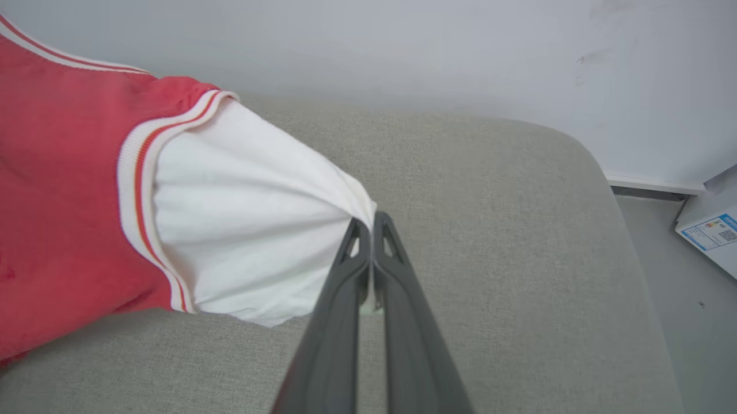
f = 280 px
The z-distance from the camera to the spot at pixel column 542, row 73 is 0.477 m.
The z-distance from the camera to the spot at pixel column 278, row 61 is 0.505 m.
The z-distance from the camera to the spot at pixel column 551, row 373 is 0.230 m.
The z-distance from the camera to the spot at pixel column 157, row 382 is 0.210 m.
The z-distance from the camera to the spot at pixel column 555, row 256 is 0.284 m.
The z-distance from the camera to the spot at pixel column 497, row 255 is 0.278 m.
